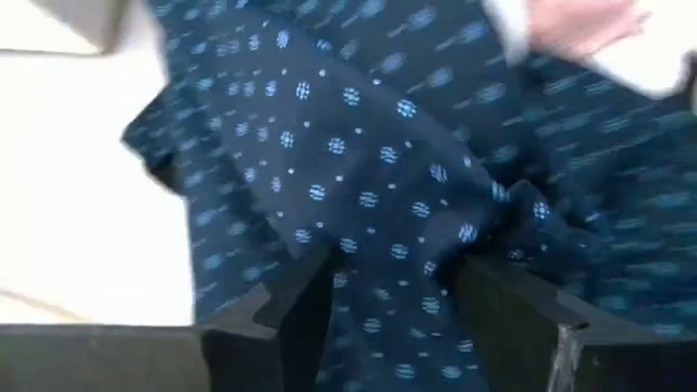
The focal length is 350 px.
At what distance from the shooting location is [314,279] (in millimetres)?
81

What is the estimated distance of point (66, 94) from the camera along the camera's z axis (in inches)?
11.55

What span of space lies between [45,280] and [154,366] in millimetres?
313

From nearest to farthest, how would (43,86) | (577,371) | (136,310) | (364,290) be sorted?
(577,371)
(364,290)
(136,310)
(43,86)

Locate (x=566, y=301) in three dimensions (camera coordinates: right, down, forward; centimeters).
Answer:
(4.1, 1.9, 6.6)

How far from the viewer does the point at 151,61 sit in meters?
0.287

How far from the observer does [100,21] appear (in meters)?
0.286

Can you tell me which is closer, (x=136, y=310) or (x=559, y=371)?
(x=559, y=371)

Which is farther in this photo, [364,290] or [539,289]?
[364,290]

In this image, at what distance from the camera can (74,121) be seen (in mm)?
287

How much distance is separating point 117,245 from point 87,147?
8.7 cm

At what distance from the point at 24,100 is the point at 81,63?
5.9 cm

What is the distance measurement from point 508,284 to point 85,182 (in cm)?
31.5

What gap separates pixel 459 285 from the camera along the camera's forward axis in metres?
0.096

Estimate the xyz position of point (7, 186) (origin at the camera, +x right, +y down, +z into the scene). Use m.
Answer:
(-0.281, -0.010, 0.285)

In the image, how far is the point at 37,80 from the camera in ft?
0.987

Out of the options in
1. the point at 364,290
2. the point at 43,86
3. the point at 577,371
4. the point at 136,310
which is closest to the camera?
the point at 577,371

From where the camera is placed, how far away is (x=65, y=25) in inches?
10.10

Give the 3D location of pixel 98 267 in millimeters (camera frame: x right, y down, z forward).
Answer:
(-187, 50, 258)

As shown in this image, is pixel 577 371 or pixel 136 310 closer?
pixel 577 371

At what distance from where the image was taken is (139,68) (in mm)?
287

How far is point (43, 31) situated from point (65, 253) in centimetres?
16.5
